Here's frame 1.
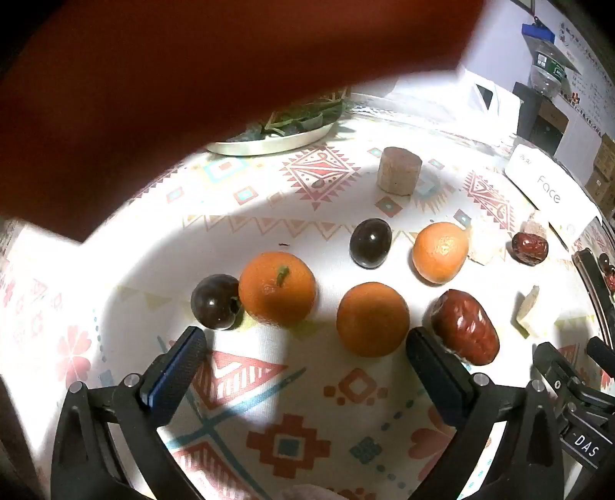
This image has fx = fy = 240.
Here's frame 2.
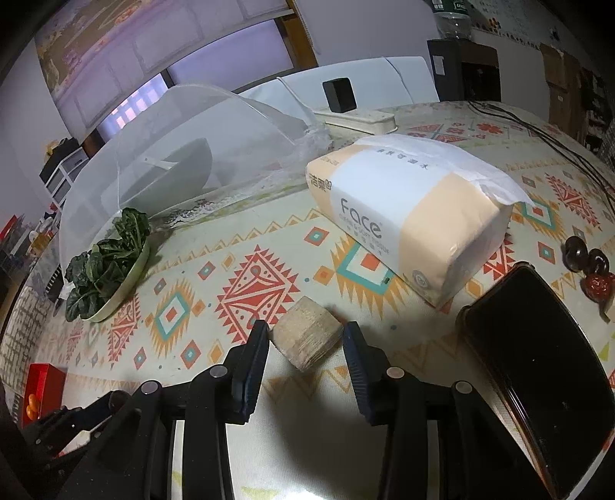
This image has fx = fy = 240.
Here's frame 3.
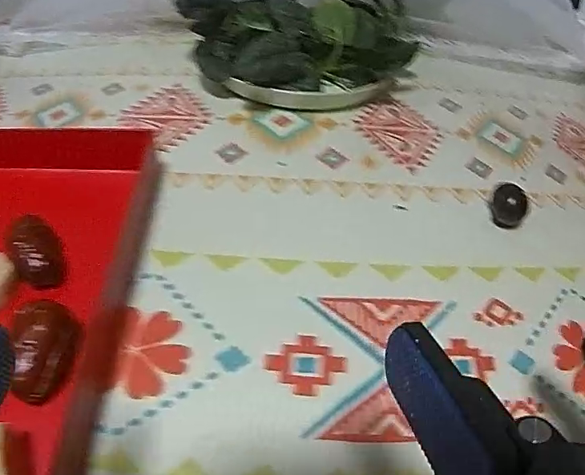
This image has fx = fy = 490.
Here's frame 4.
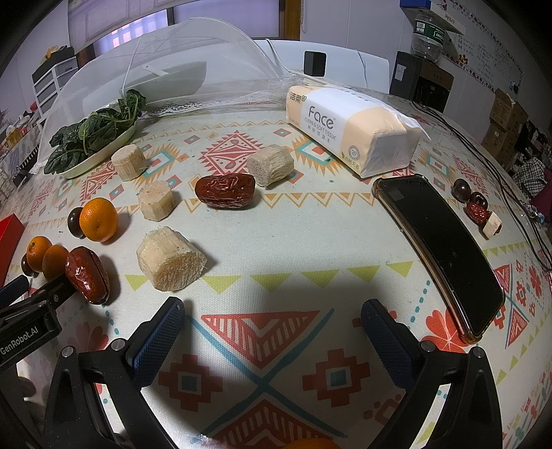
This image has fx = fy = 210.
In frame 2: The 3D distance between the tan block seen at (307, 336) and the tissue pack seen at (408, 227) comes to 0.07 m.
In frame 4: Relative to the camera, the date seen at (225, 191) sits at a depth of 0.14 m.
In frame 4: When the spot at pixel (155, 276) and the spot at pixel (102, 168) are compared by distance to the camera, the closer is the spot at pixel (155, 276).
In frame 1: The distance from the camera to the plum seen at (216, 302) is 0.10 m.
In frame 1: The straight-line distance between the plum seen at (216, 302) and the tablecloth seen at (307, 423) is 0.07 m.
